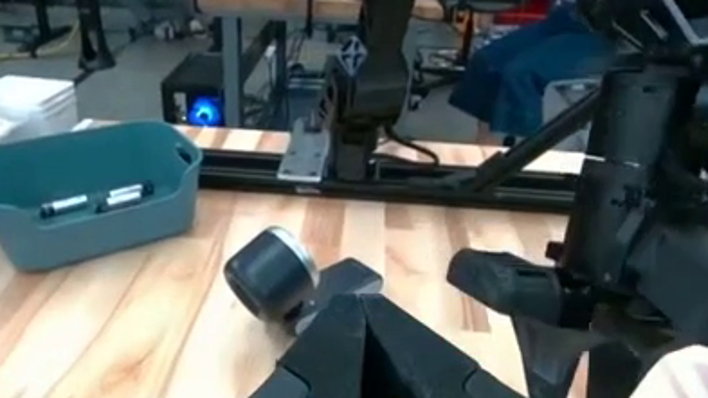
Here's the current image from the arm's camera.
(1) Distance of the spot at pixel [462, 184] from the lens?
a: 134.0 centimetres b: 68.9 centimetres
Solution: b
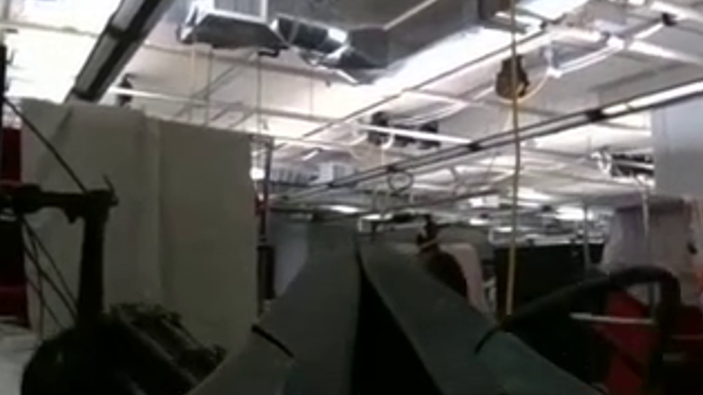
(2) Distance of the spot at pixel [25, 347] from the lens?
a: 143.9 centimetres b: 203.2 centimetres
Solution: a
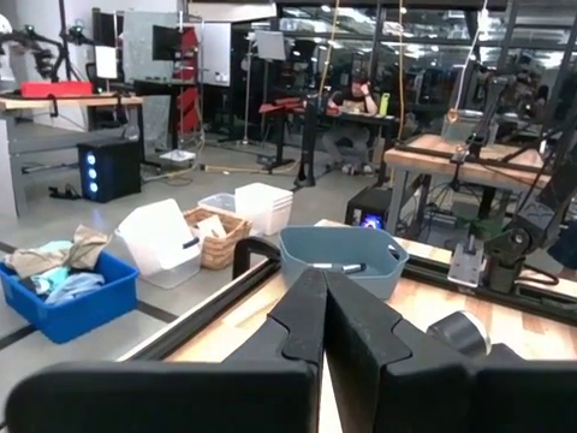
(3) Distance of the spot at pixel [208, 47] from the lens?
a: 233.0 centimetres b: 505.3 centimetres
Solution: b
